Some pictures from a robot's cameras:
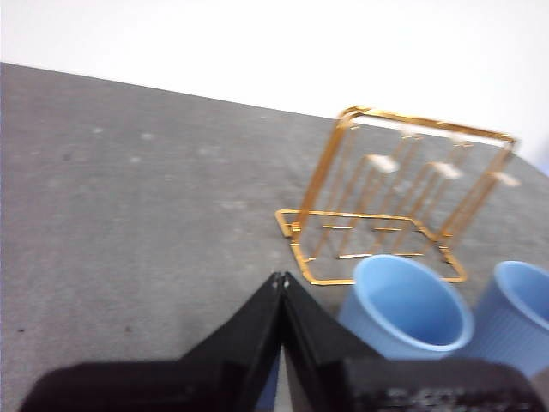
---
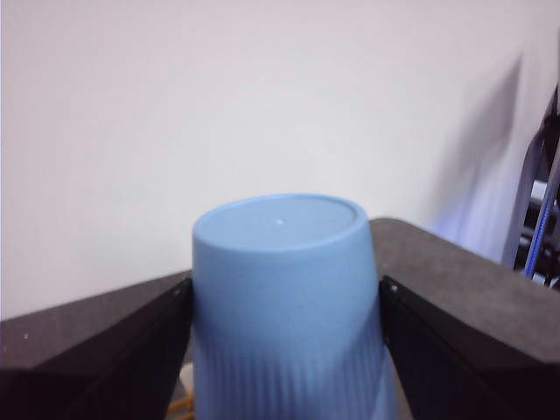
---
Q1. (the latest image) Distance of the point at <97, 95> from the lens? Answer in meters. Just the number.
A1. 0.540

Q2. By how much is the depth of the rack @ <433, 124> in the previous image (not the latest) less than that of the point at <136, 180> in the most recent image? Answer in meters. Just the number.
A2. 0.207

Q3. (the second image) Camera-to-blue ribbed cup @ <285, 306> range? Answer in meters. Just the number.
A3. 0.105

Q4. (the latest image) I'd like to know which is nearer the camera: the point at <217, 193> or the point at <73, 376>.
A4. point at <73, 376>

